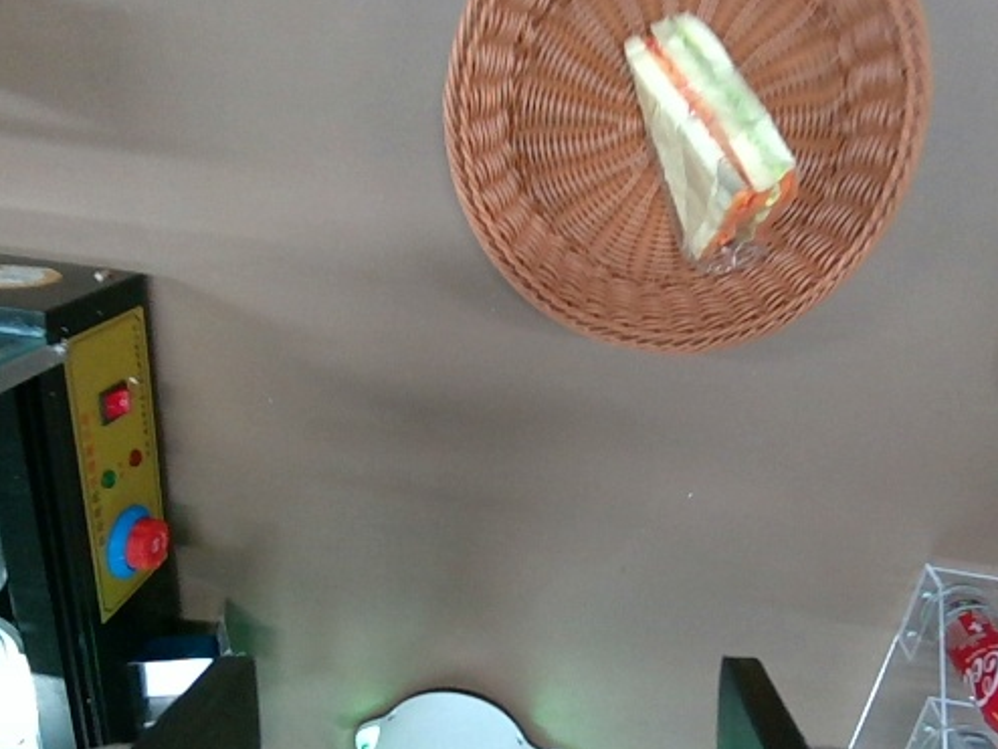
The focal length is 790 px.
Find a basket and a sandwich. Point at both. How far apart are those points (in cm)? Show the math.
Basket: pixel (568, 227), depth ≈ 55.6 cm
Sandwich: pixel (710, 134), depth ≈ 44.4 cm
Offset in the image plane ≈ 8.2 cm
Depth offset = 55.6 − 44.4 = 11.2 cm
Straight-line distance = √(offset in the image plane² + depth offset²) = √(8.2² + 11.2²) = 13.9 cm
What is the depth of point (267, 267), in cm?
59.6
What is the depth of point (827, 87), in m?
0.51
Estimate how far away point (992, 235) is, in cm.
54.2
